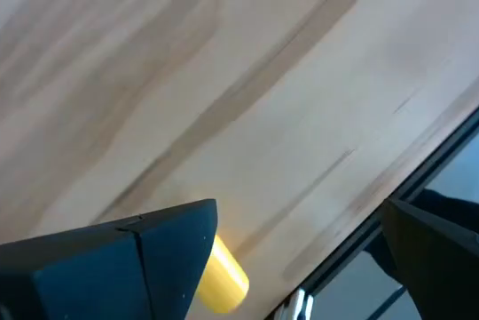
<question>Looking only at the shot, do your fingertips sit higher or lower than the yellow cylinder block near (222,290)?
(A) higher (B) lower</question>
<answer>A</answer>
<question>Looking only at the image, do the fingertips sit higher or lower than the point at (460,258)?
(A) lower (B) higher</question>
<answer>B</answer>
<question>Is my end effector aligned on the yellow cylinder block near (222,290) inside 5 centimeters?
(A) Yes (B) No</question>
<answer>B</answer>
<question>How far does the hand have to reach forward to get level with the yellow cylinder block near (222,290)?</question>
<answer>3 centimeters</answer>
